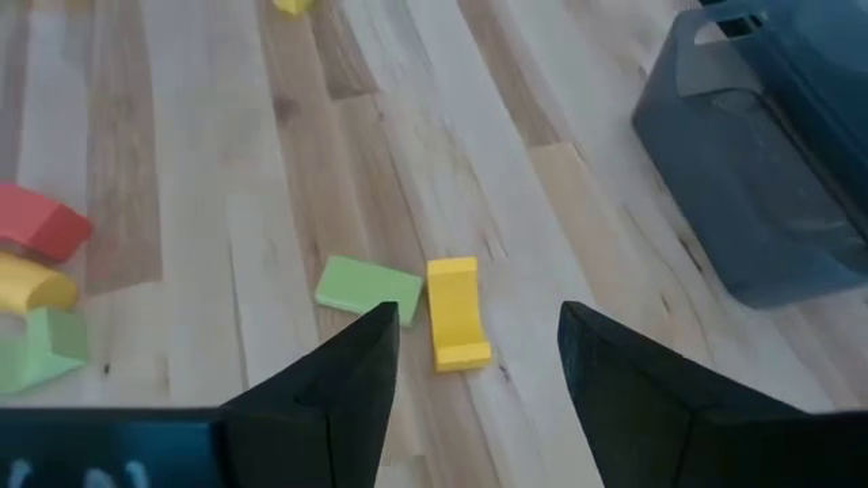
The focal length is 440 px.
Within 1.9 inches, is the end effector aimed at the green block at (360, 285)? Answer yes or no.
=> No.
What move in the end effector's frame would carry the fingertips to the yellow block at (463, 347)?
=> Right by 0.1 centimeters, down by 7.9 centimeters, forward by 10.9 centimeters.
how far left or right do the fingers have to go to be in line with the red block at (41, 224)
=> Left by 24.9 centimeters.
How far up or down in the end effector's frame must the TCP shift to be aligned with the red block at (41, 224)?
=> Down by 2.2 centimeters.
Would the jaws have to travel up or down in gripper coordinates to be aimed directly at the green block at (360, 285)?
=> Down.
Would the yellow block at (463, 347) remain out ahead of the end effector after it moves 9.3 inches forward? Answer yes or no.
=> No.
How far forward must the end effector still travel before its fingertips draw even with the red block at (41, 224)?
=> 15.0 centimeters.
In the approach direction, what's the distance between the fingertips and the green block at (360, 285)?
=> 14.7 centimeters.
